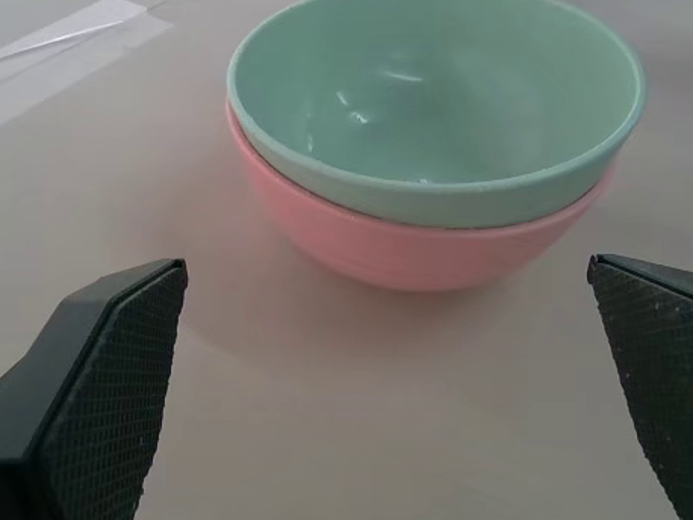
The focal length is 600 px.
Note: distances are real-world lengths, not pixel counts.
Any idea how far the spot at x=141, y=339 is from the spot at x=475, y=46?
Approximately 218 millimetres.
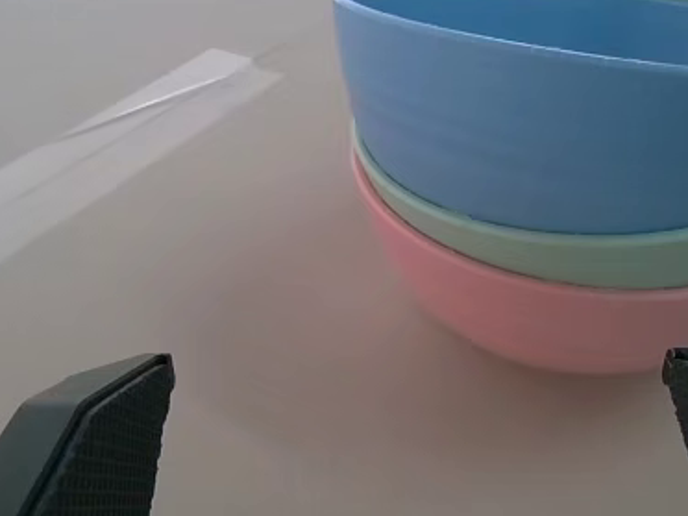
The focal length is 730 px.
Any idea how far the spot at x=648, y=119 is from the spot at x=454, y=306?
Approximately 72 millimetres.
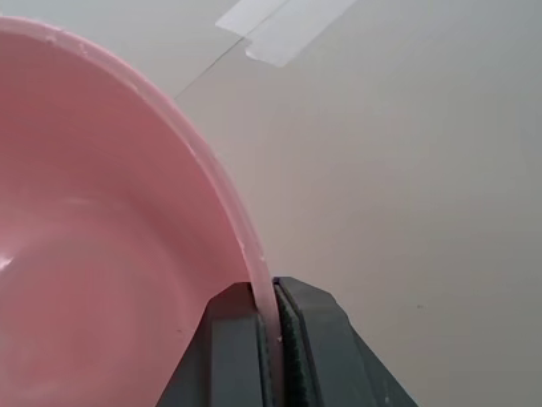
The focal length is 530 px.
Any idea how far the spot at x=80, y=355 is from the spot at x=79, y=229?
Approximately 33 millimetres.
